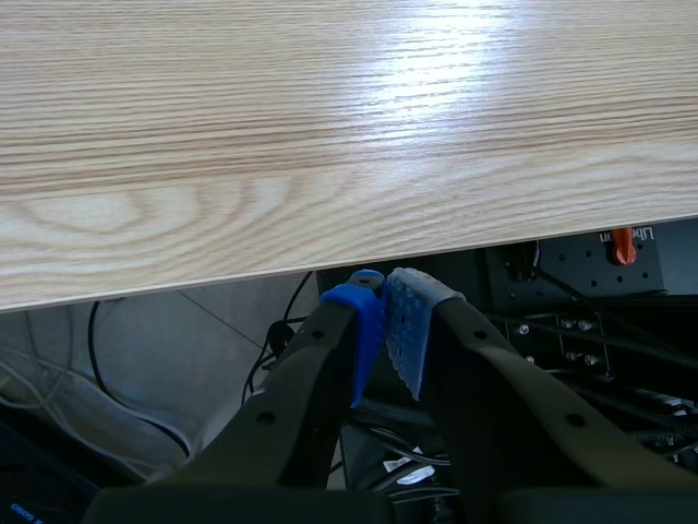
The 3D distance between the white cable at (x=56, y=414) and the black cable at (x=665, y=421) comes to 0.92 m.
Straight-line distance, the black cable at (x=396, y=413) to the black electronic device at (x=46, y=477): 0.69 m.
